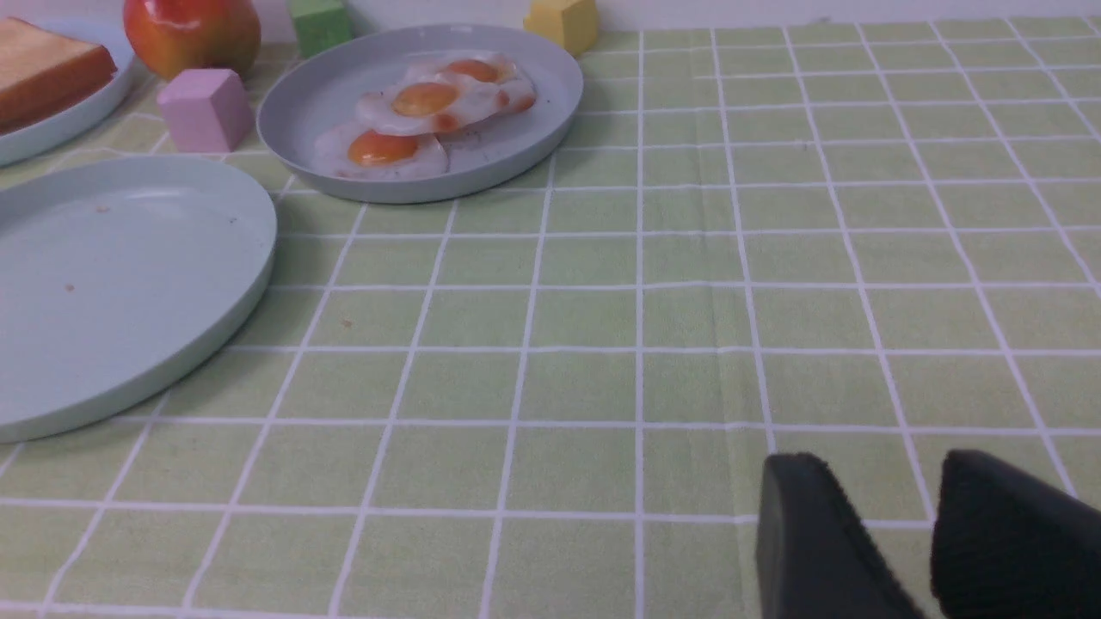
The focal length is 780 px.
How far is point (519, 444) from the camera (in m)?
0.29
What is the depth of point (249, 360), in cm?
32.9
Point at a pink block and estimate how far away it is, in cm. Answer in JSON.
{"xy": [204, 97], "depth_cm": 43.2}
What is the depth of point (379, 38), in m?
0.51
